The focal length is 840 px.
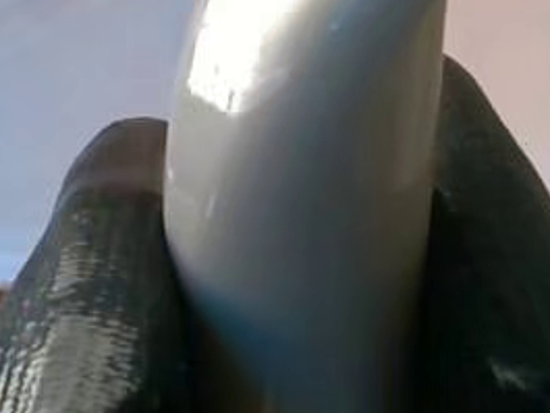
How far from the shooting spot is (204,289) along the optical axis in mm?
66

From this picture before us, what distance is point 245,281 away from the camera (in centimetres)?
6.4

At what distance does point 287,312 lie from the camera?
0.064 metres

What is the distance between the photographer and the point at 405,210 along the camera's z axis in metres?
0.061

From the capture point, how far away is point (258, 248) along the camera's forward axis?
0.063 metres

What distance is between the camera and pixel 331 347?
0.065 m

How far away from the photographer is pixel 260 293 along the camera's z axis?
6.4 cm

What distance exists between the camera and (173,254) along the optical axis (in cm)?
6.7

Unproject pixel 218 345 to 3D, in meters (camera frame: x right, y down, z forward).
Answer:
(-0.005, 0.011, 0.068)

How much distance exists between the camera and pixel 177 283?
0.067 metres
